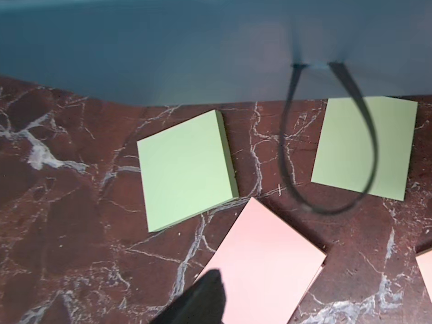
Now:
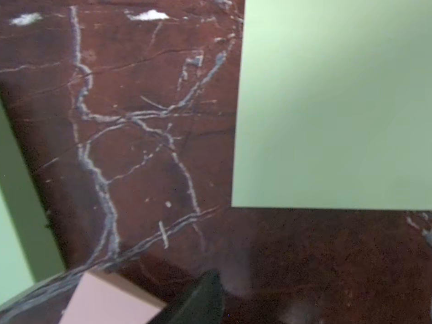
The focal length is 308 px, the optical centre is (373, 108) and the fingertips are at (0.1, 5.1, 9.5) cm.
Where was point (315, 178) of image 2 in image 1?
[346, 176]
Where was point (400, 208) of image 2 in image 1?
[380, 196]
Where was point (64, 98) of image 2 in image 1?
[247, 125]
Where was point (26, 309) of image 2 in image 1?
[221, 210]
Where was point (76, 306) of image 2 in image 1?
[246, 209]
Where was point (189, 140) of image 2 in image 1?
[295, 151]
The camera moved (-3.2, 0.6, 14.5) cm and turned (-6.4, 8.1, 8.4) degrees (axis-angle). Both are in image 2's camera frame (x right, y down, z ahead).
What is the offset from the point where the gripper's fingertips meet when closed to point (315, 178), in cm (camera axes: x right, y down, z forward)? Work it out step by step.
Same point in image 1: (346, 176)
Lens distortion: small, but non-square pixels can throw off triangulation
Depth by eye ≈ 11.2 cm
Right of the camera = (x - centre x) · depth / focal length = (315 - 373) · 11.2 / 308 = -2.1 cm
Down from the camera = (y - centre y) · depth / focal length = (178 - 108) · 11.2 / 308 = 2.5 cm
Offset = (right, down, depth) - fingertips = (-2.1, 2.5, 11.2) - (0.1, 5.1, 9.5) = (-2.2, -2.6, 1.7) cm
Is that point where the fingertips would close? no
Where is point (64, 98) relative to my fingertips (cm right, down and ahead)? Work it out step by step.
Same point in image 1: (247, 125)
Lens distortion: small
Corrected for the turn = (247, 125) rotated by (6.4, -8.1, -8.4) degrees = (195, 113)
Parallax in x = 195 - 64 = 131 px
Pixels from centre = 195 - 373 = -178 px
Depth = (focal length · move right - pixels from centre · move ahead) / parallax = (308 · (-3.2) - (-178) · 14.5) / 131 = (-985.6 - (-2581)) / 131 = 1595.4 / 131 = 12.2 cm
Right of the camera = (x - centre x) · depth / focal length = (64 - 373) · 12.2 / 308 = -12.2 cm
Down from the camera = (y - centre y) · depth / focal length = (98 - 108) · 12.2 / 308 = -0.4 cm
Offset = (right, down, depth) - fingertips = (-12.2, -0.4, 12.2) - (0.1, 5.1, 9.5) = (-12.3, -5.5, 2.7) cm
Is that point where the fingertips would close? no
